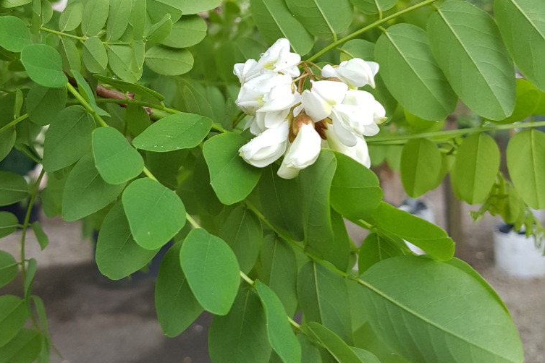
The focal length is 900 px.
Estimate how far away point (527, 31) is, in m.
0.27
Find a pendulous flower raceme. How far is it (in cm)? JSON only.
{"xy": [306, 109], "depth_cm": 25.6}
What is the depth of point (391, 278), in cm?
25.9
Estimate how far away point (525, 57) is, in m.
0.27
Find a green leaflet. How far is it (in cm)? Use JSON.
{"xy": [442, 322], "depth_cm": 24.5}
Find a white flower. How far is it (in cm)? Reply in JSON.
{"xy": [270, 62], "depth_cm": 27.7}
